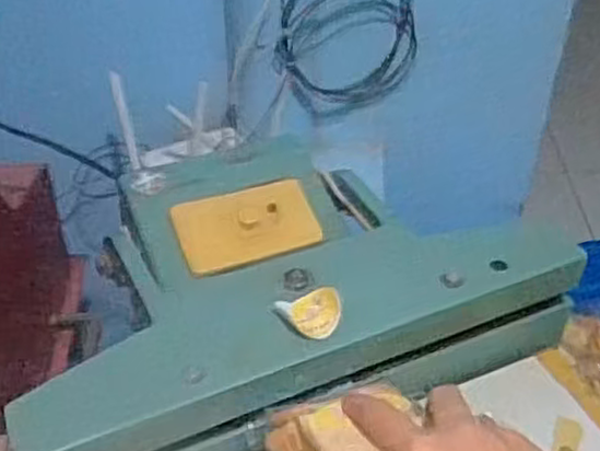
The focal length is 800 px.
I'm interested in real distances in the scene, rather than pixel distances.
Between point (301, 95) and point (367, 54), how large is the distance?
0.105 meters

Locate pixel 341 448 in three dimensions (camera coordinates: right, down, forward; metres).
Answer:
(0.024, 0.126, 0.451)

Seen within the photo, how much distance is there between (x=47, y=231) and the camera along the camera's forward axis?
99.1cm

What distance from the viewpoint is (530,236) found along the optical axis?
2.132 ft

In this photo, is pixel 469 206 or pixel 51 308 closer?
pixel 51 308

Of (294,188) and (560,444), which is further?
(294,188)

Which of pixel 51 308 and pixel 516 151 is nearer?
pixel 51 308

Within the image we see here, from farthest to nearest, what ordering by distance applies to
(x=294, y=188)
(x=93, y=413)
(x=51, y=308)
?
(x=51, y=308) → (x=294, y=188) → (x=93, y=413)

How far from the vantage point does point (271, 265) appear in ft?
2.169

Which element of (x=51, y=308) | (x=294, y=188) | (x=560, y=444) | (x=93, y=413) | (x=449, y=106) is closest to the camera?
(x=93, y=413)

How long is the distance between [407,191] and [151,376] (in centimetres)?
67.0

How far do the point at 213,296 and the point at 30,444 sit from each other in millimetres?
184

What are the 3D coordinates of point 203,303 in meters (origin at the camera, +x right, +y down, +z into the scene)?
(-0.075, 0.061, 0.616)

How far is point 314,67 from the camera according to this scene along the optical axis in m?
1.062

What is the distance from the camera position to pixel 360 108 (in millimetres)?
1096

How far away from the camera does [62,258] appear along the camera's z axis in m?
1.030

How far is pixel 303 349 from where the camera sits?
0.577 metres

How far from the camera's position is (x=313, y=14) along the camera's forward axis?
1037 mm

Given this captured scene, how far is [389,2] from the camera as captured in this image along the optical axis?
1.044 meters

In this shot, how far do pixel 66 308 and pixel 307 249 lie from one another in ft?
1.594

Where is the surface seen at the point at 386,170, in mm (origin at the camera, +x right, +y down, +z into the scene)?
(122, -78, 1131)

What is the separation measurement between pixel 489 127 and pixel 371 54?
0.196 metres

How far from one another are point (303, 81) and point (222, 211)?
0.426 m
